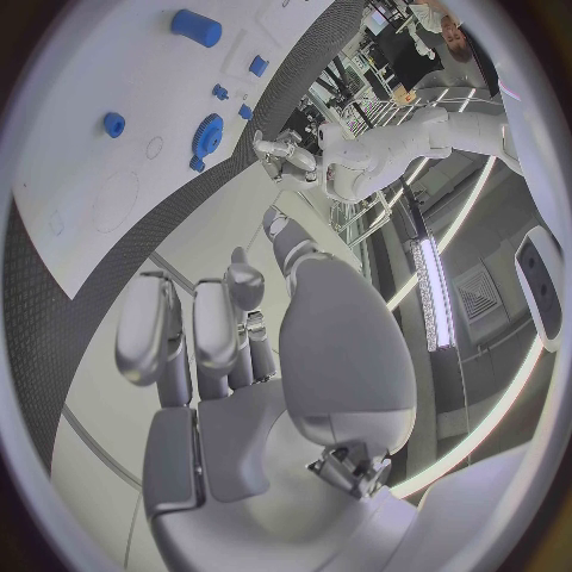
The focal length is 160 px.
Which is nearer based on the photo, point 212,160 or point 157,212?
point 157,212

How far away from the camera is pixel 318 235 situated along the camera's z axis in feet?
4.425

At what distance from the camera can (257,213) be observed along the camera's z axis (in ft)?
4.222

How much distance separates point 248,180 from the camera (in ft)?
3.792

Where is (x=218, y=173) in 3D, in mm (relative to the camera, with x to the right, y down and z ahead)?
(-168, -242, 374)

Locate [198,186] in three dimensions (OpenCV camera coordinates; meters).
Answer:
(-0.189, -0.182, 0.314)

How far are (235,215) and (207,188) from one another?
2.689ft

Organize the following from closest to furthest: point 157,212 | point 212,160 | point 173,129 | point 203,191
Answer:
point 173,129
point 157,212
point 212,160
point 203,191

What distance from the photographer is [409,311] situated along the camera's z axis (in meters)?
1.980

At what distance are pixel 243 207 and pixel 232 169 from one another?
761 mm

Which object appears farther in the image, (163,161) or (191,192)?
(191,192)

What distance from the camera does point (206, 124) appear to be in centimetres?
17.3

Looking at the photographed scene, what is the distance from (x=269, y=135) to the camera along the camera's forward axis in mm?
536

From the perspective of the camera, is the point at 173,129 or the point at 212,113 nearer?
the point at 173,129

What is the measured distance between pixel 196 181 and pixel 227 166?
14.1 cm

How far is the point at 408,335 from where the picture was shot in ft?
6.190

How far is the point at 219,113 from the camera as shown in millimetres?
189

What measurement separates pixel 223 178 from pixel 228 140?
163 millimetres

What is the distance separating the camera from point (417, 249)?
0.534m

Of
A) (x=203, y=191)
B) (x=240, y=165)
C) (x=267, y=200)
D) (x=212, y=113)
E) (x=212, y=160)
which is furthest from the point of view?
(x=267, y=200)

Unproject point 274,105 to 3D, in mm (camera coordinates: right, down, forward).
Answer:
(-18, -409, 347)

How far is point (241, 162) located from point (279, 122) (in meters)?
0.213

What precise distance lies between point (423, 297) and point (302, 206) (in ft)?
3.595
